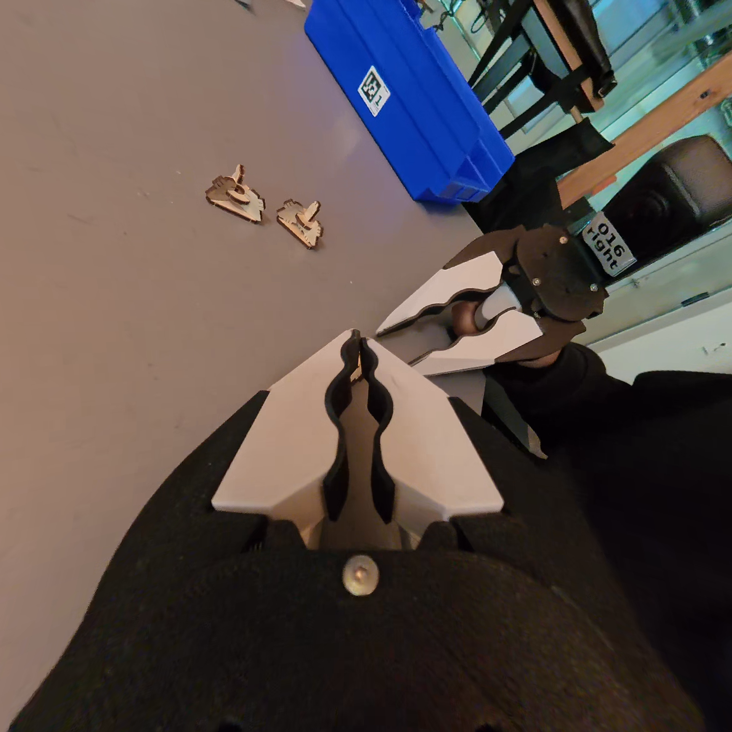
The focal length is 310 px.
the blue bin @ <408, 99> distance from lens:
355 mm
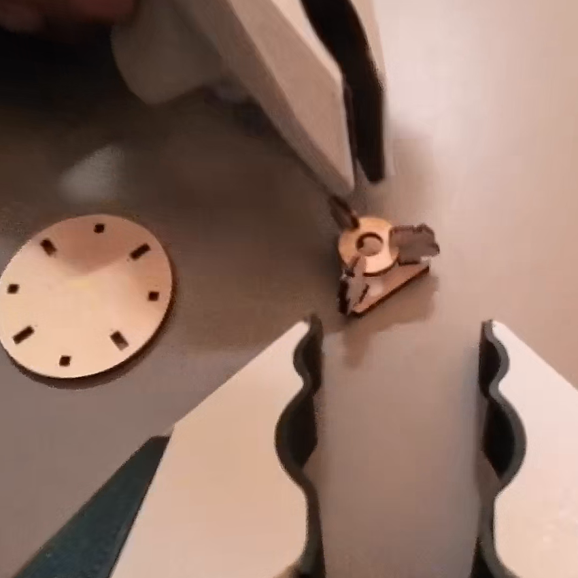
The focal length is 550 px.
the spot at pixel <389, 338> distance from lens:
157 mm
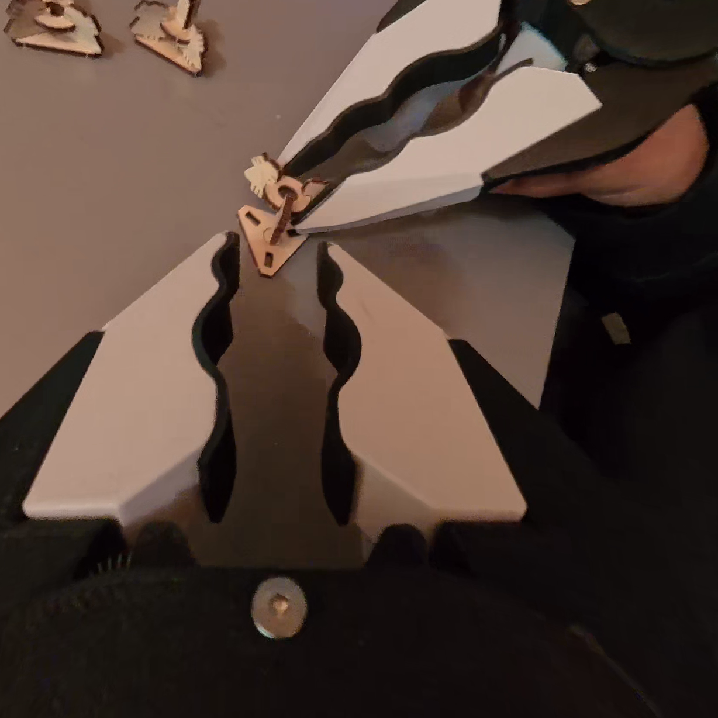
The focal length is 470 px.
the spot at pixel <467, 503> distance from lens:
71 mm
